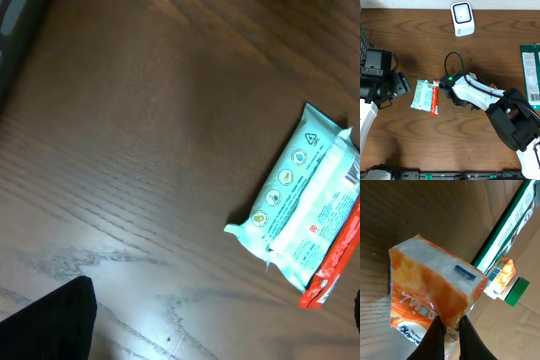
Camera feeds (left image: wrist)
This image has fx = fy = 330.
lens-to-red stick sachet located at x=352, y=235 distance: 0.26 metres
the teal-and-white sachet located at x=307, y=195 lateral offset relative to the gripper: 0.07 metres to the right
the red stick sachet located at x=352, y=235 side relative to gripper (left/right): right
